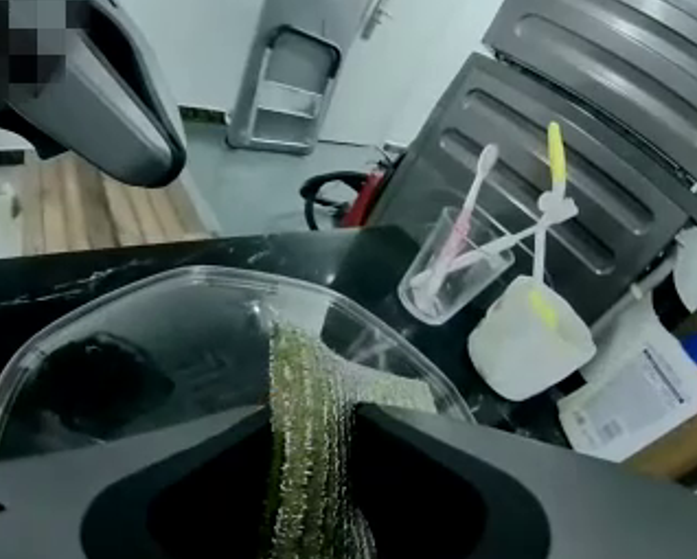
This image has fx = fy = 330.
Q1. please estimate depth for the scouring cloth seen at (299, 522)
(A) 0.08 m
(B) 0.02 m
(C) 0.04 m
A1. A

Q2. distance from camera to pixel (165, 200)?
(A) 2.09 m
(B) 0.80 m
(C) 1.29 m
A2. C

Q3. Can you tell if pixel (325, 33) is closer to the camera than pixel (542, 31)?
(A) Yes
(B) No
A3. B

